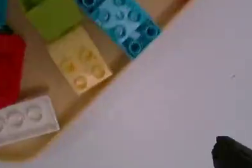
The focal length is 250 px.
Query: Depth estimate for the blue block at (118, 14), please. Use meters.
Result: 0.178 meters
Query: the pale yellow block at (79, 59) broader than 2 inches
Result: No
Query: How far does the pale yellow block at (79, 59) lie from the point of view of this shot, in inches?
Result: 7.3 inches
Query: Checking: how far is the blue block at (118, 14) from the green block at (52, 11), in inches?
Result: 1.9 inches
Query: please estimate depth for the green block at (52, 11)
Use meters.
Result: 0.167 meters
